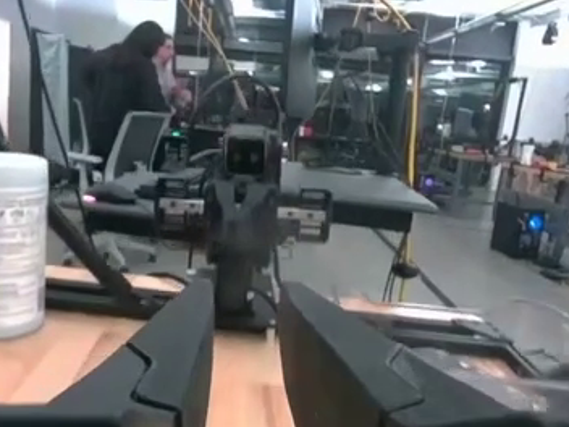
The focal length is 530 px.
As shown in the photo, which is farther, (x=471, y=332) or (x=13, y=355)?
(x=471, y=332)

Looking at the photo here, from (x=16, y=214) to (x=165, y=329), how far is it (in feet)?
1.836

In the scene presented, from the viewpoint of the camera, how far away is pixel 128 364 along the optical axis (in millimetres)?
66

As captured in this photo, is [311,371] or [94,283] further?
[94,283]

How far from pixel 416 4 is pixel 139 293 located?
5.676 m

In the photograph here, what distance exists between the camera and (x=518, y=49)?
5808 mm

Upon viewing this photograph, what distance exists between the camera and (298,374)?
9.7cm

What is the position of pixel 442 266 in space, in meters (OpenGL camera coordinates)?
(1.296, -0.439, -4.635)

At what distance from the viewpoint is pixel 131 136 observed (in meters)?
3.264

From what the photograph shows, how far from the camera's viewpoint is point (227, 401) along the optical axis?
1.748 feet

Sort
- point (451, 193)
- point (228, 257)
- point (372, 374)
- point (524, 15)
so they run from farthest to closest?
point (451, 193) > point (524, 15) > point (228, 257) > point (372, 374)

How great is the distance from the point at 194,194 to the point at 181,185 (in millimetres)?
18

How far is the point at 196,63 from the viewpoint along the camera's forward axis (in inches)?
187.22

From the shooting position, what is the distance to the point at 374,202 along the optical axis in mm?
1063

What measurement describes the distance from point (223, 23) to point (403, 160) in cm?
375.9

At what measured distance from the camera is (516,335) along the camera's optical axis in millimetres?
756

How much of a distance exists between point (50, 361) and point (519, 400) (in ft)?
1.563

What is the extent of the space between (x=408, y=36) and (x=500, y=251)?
14.718ft

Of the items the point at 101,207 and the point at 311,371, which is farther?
the point at 101,207

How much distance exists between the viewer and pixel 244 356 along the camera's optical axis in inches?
25.17

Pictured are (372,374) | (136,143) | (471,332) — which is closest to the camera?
(372,374)

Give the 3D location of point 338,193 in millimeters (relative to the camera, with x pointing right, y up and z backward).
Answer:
(106, 42, -1103)

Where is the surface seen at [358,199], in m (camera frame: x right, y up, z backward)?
(0.141, 0.028, -1.071)
